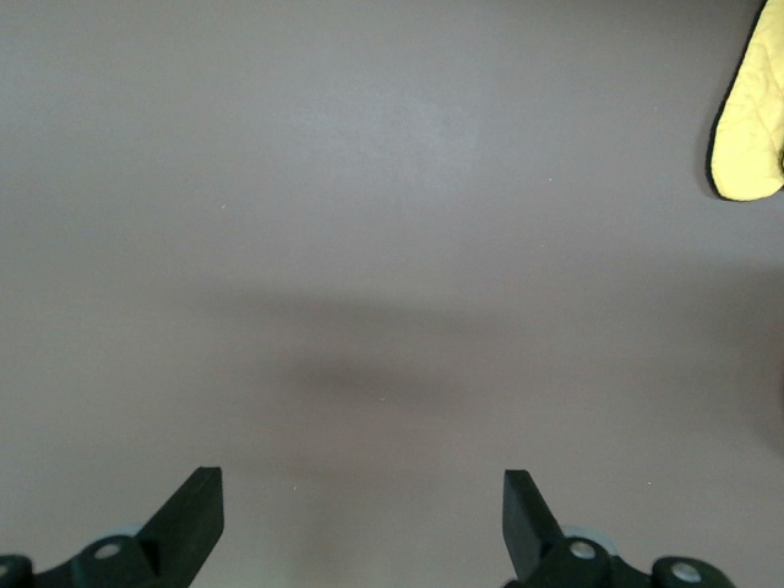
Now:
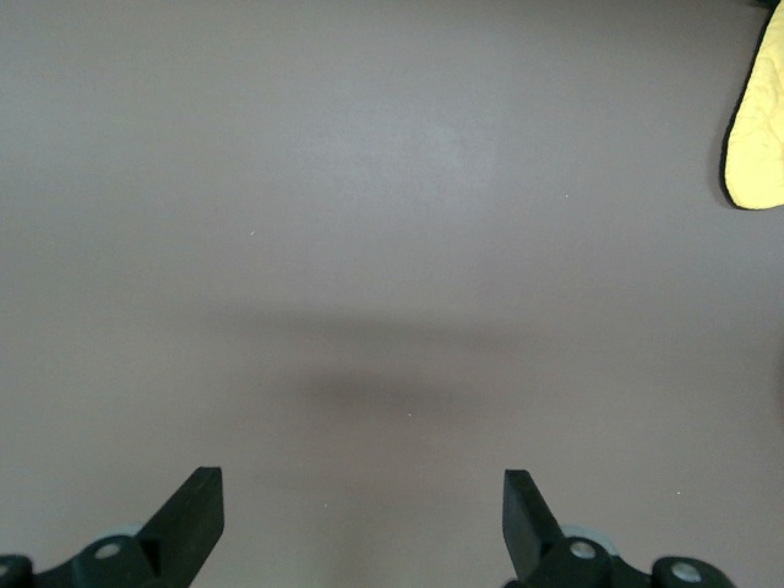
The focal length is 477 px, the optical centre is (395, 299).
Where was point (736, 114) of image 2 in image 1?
[726, 101]
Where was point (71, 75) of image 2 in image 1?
[28, 27]
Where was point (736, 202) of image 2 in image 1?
[721, 193]
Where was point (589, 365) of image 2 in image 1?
[566, 354]
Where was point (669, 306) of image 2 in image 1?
[649, 297]
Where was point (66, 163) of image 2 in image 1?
[24, 124]
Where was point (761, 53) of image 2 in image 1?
[754, 38]
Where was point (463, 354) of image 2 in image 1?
[439, 339]
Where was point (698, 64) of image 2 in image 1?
[690, 47]
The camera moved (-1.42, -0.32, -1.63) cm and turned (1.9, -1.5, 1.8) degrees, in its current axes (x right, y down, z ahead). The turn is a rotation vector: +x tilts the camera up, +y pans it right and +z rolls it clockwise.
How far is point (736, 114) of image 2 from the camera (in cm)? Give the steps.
Match in image 1: (726, 101)
Lens distortion: small
Without the rotation = (726, 101) rotated by (-1.9, 1.5, -1.8) degrees = (734, 105)
Shift in y = 105 - 114 = -9 px, too small to triangulate
Depth by eye ≈ 53.2 cm
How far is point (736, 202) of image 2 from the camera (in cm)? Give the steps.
Match in image 1: (721, 193)
Lens distortion: small
Without the rotation = (721, 193) rotated by (-1.9, 1.5, -1.8) degrees = (734, 197)
Shift in y = 197 - 202 = -5 px, too small to triangulate
Depth by eye ≈ 54.0 cm
